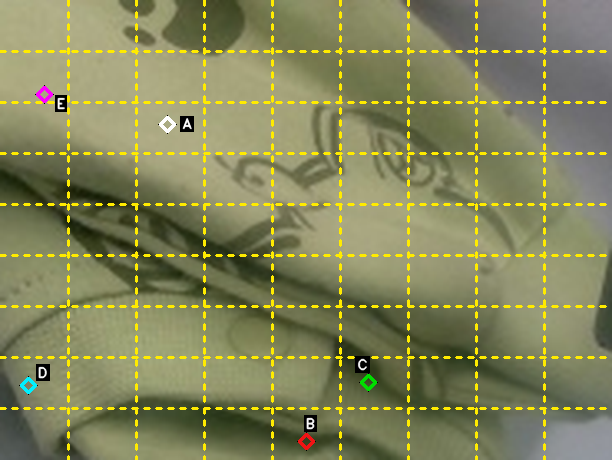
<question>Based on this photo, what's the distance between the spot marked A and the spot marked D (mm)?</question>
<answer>About 39 millimetres apart.</answer>
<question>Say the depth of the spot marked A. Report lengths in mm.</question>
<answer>Approximately 98 millimetres.</answer>
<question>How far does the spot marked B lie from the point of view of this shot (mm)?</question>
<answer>Looks like 90 millimetres.</answer>
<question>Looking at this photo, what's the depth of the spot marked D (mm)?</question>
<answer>It's roughly 85 millimetres from the lens.</answer>
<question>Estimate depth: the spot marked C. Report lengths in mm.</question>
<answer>Roughly 95 millimetres from the viewpoint.</answer>
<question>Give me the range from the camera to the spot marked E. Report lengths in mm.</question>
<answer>Approximately 90 millimetres.</answer>
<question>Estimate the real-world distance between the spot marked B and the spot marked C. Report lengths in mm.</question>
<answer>Roughly 11 millimetres in a straight line.</answer>
